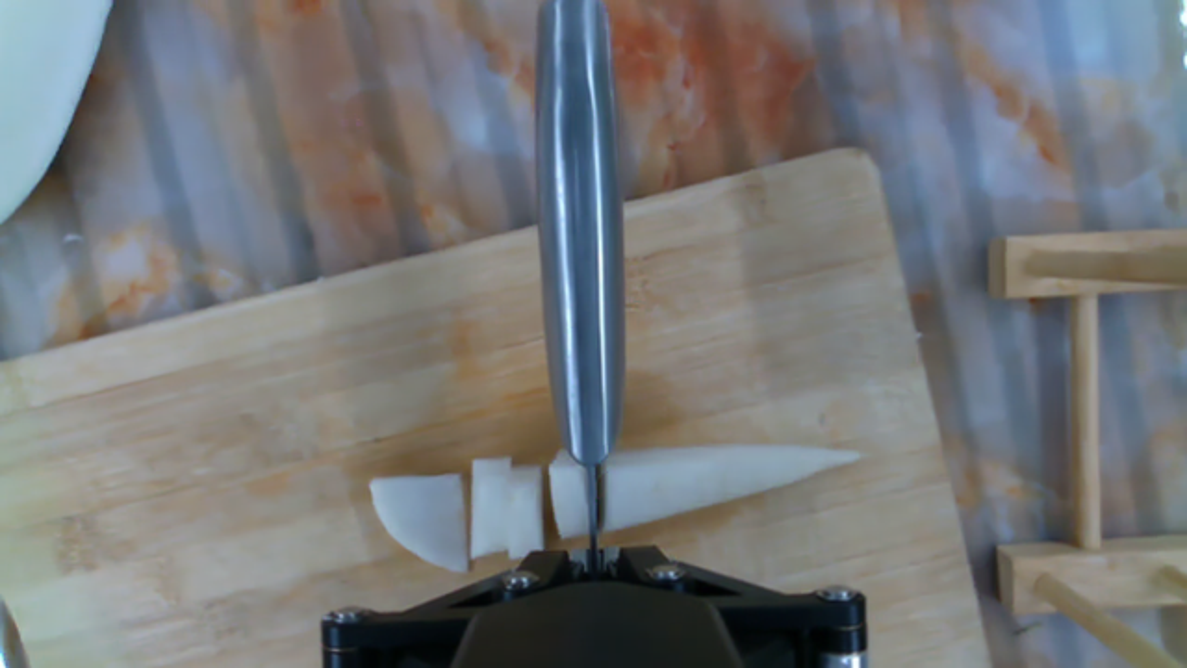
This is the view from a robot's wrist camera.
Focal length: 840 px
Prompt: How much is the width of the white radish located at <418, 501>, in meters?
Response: 0.027 m

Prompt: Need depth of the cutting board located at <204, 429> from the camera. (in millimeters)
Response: 295 mm

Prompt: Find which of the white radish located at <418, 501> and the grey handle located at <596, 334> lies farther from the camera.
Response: the white radish

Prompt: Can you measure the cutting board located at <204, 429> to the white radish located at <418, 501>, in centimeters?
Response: 8.0 cm

